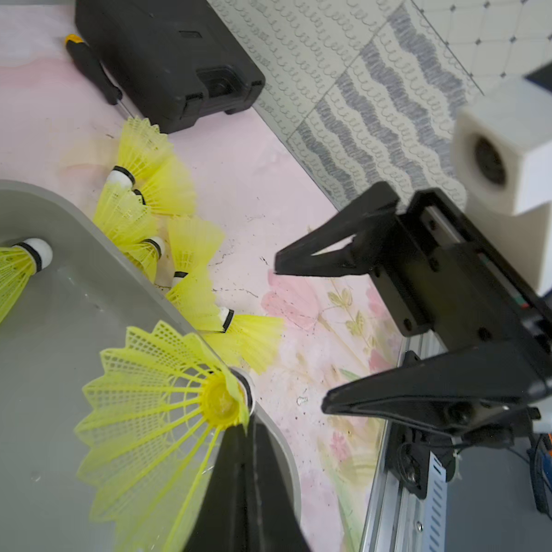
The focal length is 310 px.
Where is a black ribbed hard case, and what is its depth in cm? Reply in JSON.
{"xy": [167, 58], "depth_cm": 39.1}
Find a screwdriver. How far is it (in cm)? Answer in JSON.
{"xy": [91, 67], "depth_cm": 37.8}
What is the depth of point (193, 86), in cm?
39.9
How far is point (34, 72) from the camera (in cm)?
35.1
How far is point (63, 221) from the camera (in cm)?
25.0
